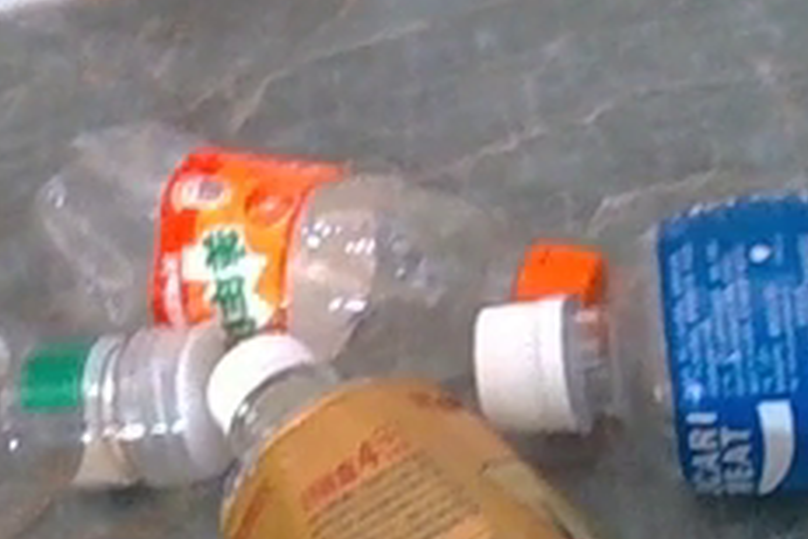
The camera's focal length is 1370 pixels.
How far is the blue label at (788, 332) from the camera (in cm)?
28.6
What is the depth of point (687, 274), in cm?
28.1
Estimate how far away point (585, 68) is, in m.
0.420
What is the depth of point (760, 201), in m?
0.287
